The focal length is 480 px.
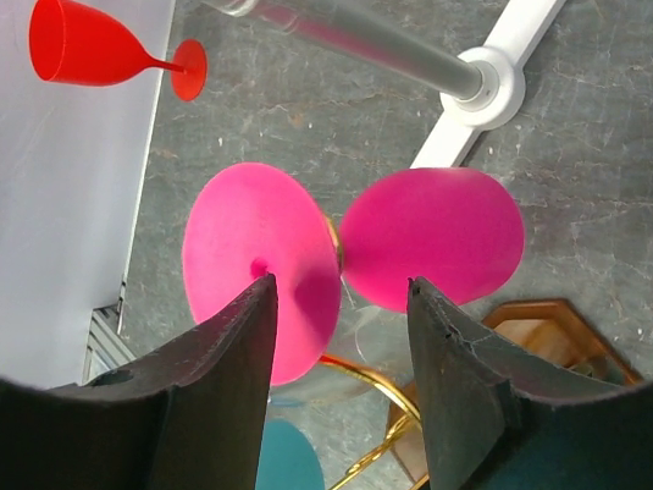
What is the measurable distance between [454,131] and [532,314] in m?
0.15

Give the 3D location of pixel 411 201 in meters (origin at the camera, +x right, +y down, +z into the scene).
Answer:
(0.039, -0.020, 0.216)

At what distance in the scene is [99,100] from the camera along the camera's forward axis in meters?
0.68

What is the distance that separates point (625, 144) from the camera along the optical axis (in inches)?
12.08

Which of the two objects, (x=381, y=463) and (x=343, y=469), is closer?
(x=381, y=463)

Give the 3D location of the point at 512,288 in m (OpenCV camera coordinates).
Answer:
(0.144, 0.034, 0.365)

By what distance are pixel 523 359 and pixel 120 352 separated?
80.0 centimetres

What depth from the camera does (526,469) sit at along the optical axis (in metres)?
0.06

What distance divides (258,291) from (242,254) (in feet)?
0.12

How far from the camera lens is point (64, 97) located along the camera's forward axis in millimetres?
641

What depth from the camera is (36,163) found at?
2.149 feet

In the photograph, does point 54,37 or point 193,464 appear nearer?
point 193,464

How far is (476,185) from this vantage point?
240 mm

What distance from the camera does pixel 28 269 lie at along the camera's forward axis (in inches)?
28.26

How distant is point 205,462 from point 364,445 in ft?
1.43

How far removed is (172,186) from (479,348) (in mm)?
612

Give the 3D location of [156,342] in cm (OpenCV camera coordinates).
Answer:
(-24.8, 14.3, 70.9)

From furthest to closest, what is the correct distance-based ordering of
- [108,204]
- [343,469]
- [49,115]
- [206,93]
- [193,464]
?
[108,204]
[49,115]
[206,93]
[343,469]
[193,464]

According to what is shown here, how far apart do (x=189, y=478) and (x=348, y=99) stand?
417 millimetres

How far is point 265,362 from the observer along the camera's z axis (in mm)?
128

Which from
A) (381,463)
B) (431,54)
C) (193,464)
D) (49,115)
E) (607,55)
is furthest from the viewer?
(49,115)

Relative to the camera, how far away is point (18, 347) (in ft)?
2.50

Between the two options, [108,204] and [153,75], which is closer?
[153,75]
